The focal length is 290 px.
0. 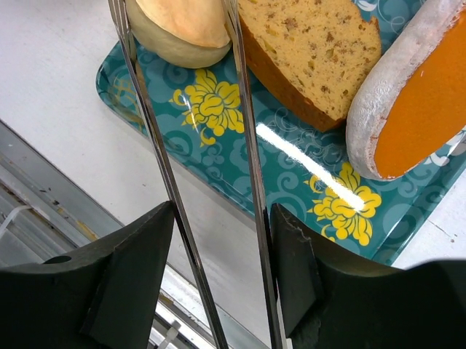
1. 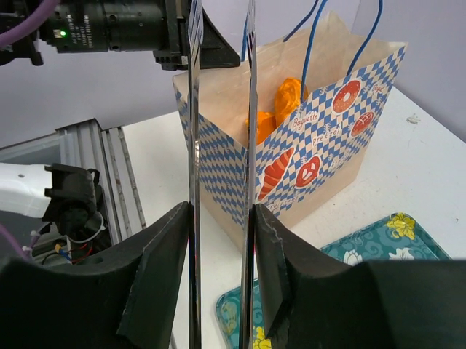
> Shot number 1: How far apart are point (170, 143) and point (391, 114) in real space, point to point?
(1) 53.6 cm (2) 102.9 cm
1
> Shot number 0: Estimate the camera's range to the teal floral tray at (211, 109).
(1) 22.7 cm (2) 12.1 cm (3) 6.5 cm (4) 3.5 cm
1
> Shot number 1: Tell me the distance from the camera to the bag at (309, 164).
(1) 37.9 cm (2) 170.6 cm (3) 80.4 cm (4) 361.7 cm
1
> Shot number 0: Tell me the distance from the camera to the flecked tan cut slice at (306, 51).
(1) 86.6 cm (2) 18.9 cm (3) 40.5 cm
2
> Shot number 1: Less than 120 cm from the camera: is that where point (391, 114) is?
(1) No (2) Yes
2
